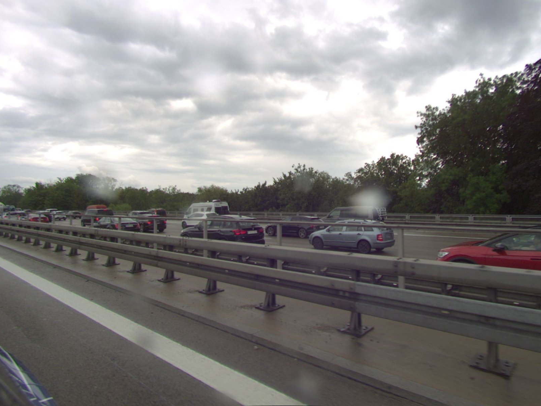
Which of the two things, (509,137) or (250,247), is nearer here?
(250,247)

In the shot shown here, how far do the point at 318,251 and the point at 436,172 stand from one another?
27.3m

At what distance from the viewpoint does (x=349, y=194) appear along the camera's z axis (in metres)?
70.3

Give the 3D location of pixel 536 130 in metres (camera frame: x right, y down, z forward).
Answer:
(23.49, -6.25, 28.67)

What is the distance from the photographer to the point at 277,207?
61752mm

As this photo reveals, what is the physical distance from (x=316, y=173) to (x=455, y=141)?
64.5 ft

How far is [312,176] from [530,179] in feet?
95.1

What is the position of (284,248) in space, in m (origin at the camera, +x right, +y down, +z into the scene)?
(0.73, 2.20, 16.86)

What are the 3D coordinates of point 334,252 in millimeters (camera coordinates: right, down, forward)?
(2840, 2154, 14825)

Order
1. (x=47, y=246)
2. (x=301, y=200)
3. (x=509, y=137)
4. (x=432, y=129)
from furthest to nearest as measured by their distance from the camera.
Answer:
(x=301, y=200)
(x=509, y=137)
(x=432, y=129)
(x=47, y=246)

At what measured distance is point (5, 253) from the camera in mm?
10866

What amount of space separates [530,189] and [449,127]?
1082 centimetres

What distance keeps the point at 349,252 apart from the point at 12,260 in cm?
1190

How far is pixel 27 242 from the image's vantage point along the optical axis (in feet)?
44.6

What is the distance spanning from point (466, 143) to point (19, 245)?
39.0m

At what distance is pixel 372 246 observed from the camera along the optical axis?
14.1 meters

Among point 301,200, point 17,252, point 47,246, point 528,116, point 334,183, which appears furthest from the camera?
point 334,183

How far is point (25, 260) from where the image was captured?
375 inches

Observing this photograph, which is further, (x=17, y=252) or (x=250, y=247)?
(x=250, y=247)

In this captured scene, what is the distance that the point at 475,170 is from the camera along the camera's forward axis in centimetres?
3542

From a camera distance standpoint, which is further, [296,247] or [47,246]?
[296,247]

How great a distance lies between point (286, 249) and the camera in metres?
16.0

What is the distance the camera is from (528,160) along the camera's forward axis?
30.2m
